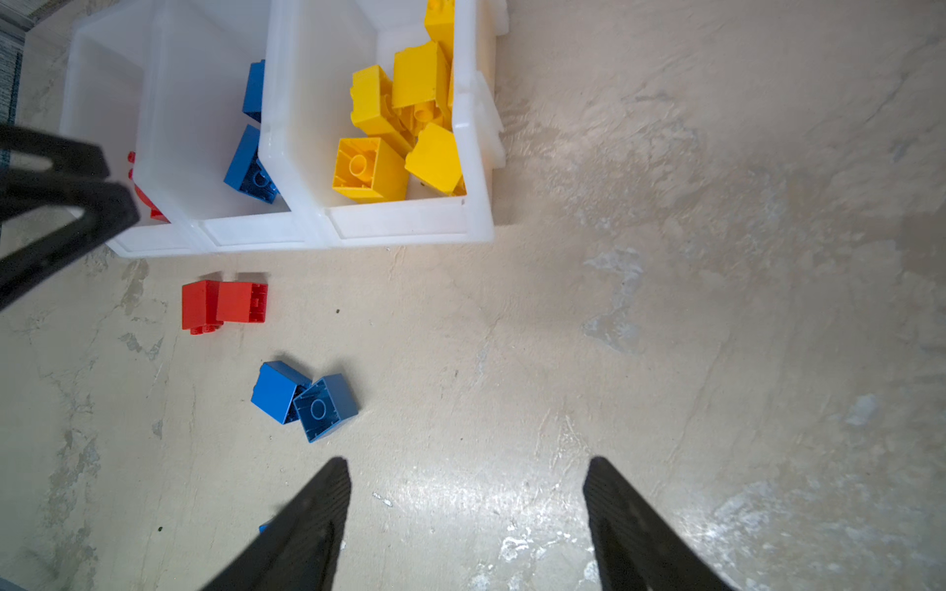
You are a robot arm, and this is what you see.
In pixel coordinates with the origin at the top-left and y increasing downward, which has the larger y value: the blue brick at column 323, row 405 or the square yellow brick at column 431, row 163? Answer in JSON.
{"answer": "the blue brick"}

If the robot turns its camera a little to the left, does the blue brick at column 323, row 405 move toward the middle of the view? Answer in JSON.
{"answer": "yes"}

